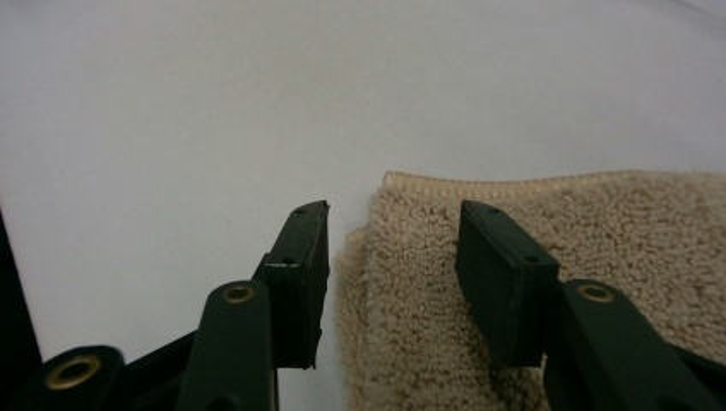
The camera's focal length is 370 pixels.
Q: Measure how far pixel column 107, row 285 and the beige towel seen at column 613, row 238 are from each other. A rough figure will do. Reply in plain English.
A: Roughly 17 cm.
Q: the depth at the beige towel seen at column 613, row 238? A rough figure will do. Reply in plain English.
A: 10 cm or so.
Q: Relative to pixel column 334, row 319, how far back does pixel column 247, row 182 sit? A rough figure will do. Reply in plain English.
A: Something like 5 cm.
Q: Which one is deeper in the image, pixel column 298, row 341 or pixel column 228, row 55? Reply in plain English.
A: My answer is pixel column 228, row 55.
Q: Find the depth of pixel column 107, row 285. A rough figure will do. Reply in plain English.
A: 14 cm or so.
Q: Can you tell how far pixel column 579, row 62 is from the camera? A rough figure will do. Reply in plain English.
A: Estimated at 16 cm.
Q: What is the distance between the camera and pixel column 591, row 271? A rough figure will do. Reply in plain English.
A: I'd say 10 cm.
